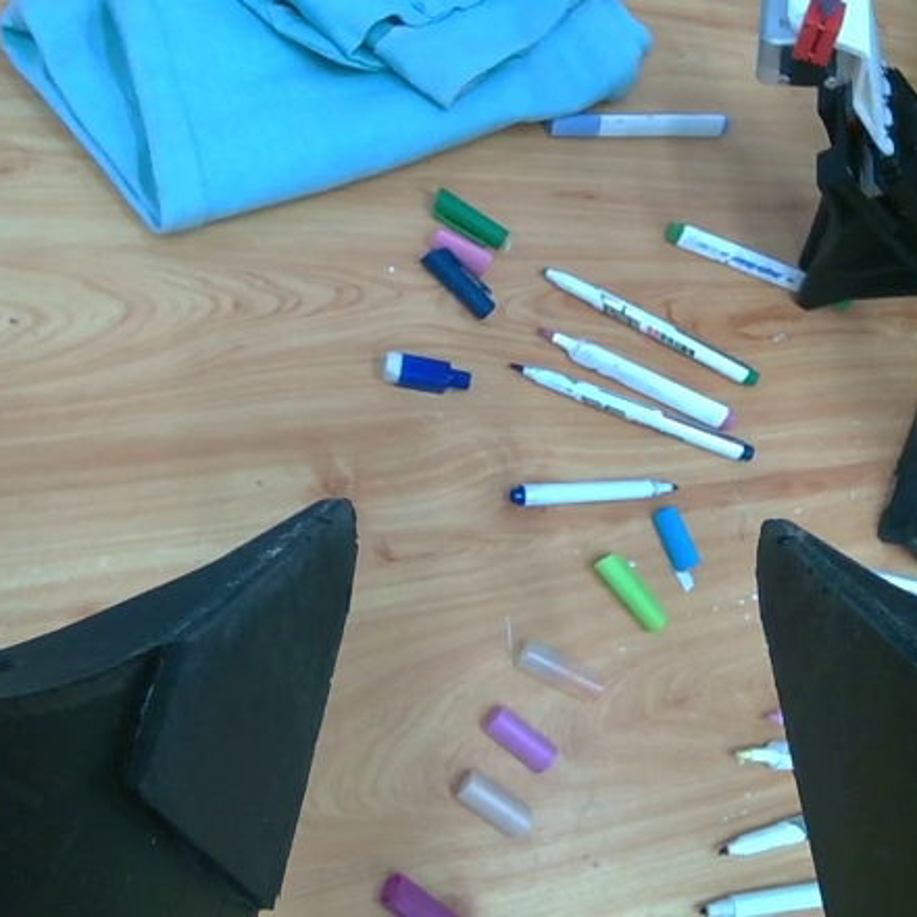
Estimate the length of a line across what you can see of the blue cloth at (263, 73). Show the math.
Actual span ≈ 30.3 cm
Edge pixels: (23, 73), (636, 73)
Span in the image = 636 - 23 = 613 px
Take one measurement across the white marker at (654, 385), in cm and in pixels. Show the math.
Actual span ≈ 11.3 cm
Edge pixels: (540, 331), (734, 423)
Span in the image = √((734 - 540)² + (423 - 331)²) = 215 px
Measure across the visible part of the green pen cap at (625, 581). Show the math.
Actual span ≈ 4.2 cm
Edge pixels: (604, 556), (663, 626)
Span in the image = √((663 - 604)² + (626 - 556)²) = 92 px
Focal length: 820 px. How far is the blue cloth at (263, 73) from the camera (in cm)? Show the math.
Depth = focal length × actual span / span in the image = 820 × 30.3 / 613 = 40.5 cm
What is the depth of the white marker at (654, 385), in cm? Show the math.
Depth = focal length × actual span / span in the image = 820 × 11.3 / 215 = 43.1 cm
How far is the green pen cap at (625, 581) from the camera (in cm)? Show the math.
Depth = focal length × actual span / span in the image = 820 × 4.2 / 92 = 37.4 cm
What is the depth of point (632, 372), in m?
0.41
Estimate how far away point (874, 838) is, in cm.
9.1
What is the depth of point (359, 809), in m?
0.31
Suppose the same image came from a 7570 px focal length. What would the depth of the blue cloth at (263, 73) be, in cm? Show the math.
Depth = focal length × actual span / span in the image = 7570 × 30.3 / 613 = 374.2 cm
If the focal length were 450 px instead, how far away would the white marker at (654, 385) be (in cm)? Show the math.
Depth = focal length × actual span / span in the image = 450 × 11.3 / 215 = 23.7 cm
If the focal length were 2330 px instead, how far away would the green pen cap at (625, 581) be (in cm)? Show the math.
Depth = focal length × actual span / span in the image = 2330 × 4.2 / 92 = 106.4 cm
